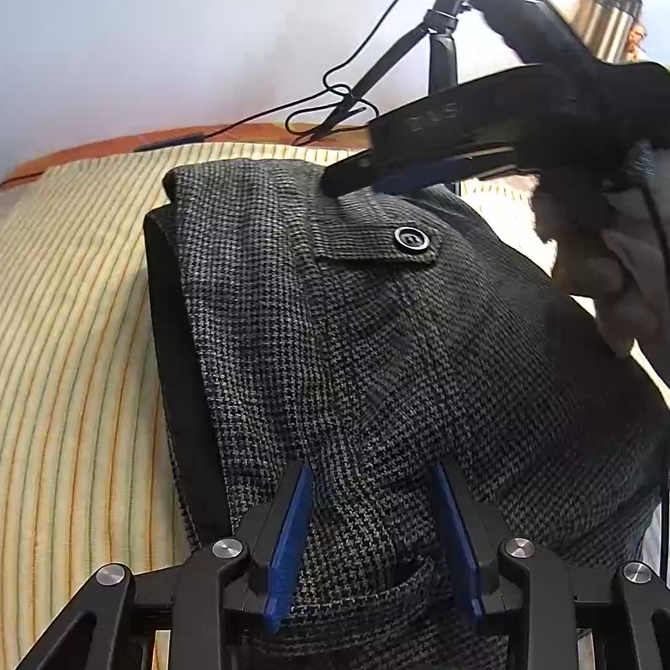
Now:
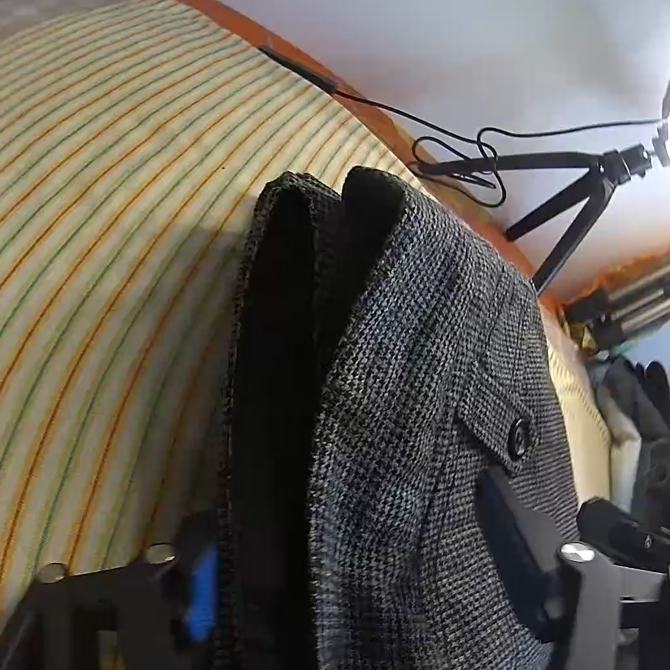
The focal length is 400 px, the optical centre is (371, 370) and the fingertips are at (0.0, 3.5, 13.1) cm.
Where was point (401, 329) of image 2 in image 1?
[226, 233]
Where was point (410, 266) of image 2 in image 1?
[206, 201]
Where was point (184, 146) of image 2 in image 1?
[112, 238]
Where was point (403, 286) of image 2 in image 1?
[210, 213]
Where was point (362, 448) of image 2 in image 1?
[234, 307]
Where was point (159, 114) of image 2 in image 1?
[87, 232]
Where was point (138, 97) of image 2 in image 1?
[70, 232]
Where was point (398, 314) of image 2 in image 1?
[217, 228]
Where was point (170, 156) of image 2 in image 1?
[106, 249]
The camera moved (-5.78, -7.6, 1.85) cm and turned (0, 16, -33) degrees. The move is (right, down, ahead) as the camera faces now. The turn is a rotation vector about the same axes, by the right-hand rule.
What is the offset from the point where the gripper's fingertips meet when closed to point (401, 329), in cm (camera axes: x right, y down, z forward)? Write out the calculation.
In image 1: (226, 233)
Lens distortion: too large to triangulate
Depth by eye: about 11.3 cm
Right of the camera = (x - centre x) * depth / focal length = (401 - 371) * 11.3 / 400 = 0.8 cm
Down from the camera = (y - centre y) * depth / focal length = (329 - 370) * 11.3 / 400 = -1.2 cm
Offset = (right, down, depth) - fingertips = (0.8, -1.2, 11.3) - (0.0, 3.5, 13.1) = (0.8, -4.7, -1.8) cm
Is that point where the fingertips would close? no
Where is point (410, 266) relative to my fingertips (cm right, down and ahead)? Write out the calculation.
In image 1: (206, 201)
Lens distortion: too large to triangulate
Depth by eye: about 11.6 cm
Right of the camera = (x - centre x) * depth / focal length = (410 - 371) * 11.6 / 400 = 1.1 cm
Down from the camera = (y - centre y) * depth / focal length = (266 - 370) * 11.6 / 400 = -3.0 cm
Offset = (right, down, depth) - fingertips = (1.1, -3.0, 11.6) - (0.0, 3.5, 13.1) = (1.1, -6.5, -1.5) cm
Is that point where the fingertips would close? no
